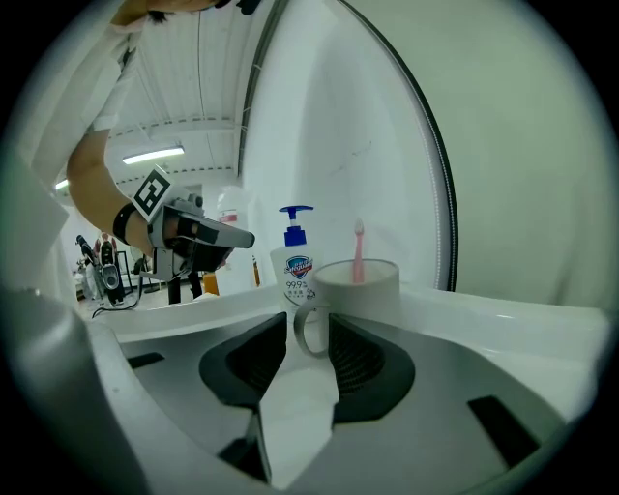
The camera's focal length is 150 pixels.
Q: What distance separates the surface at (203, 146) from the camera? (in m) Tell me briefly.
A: The surface at (203, 146) has a depth from the camera of 2.222 m.
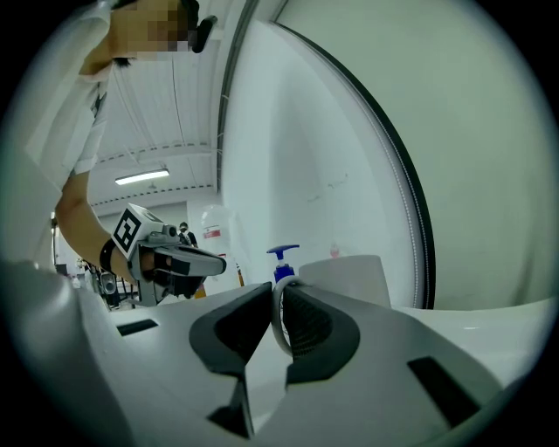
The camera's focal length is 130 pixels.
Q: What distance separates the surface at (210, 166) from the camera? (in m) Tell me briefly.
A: The surface at (210, 166) has a depth from the camera of 2.822 m.
